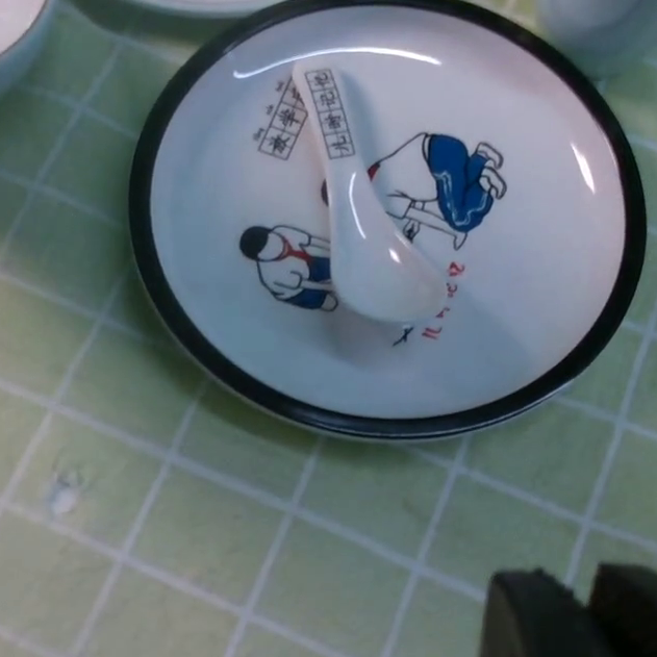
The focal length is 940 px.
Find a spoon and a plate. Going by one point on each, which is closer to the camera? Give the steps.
Spoon: pixel (389, 284), depth ≈ 33.6 cm
Plate: pixel (496, 152), depth ≈ 37.3 cm
Comparison: 33.6 < 37.3
Closer to the camera: spoon
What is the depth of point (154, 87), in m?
0.39
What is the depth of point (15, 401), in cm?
34.8
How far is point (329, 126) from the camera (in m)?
0.36
